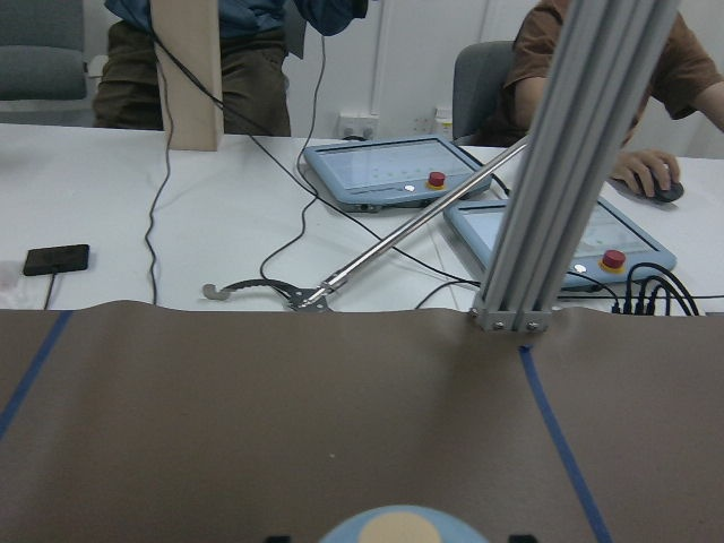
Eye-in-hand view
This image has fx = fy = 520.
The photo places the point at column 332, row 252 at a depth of 740 millimeters.
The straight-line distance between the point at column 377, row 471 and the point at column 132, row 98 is 995 millimeters.
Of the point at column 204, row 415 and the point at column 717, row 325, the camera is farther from the point at column 717, row 325.
